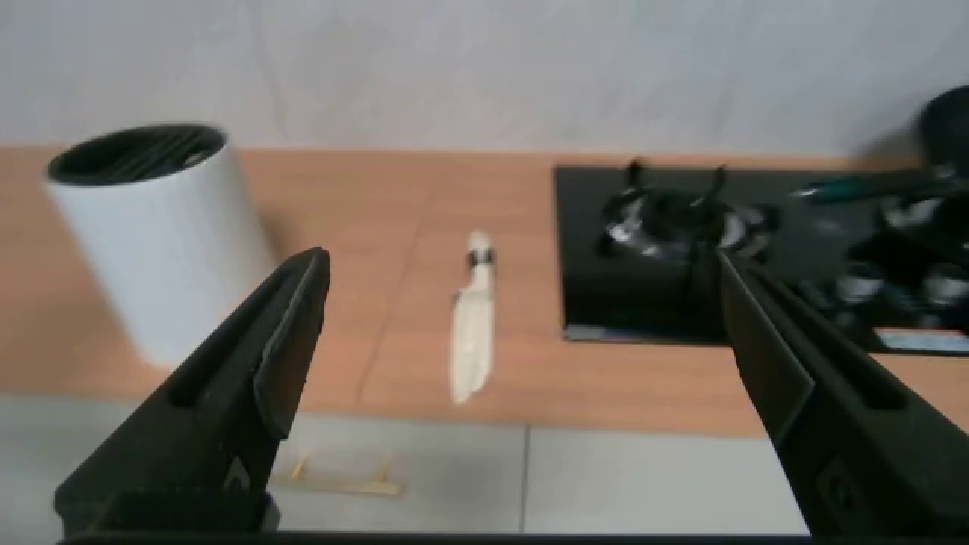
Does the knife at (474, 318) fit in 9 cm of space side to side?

yes

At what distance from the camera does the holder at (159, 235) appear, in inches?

16.1

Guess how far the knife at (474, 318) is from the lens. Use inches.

19.4

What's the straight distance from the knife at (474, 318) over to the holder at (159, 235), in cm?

28.5

